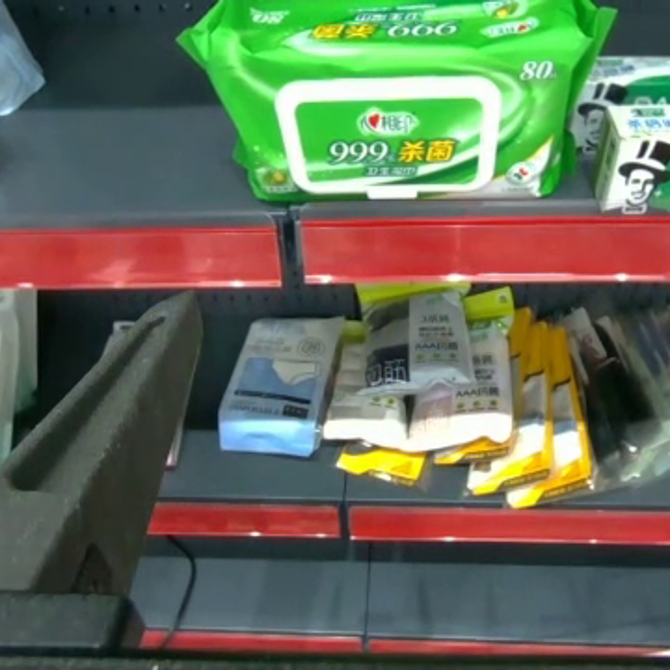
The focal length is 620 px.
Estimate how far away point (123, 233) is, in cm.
40.2
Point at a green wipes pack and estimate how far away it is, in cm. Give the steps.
Pixel: (397, 103)
Opposite edges: (222, 101), (568, 101)
Apparent span = 568 - 222 = 346 px
Real span ≈ 18.2 cm
Distance from the camera = focal length * real span / apparent span = 620 * 18.2 / 346 = 32.6 cm
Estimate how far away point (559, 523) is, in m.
0.68
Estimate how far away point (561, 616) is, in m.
0.95
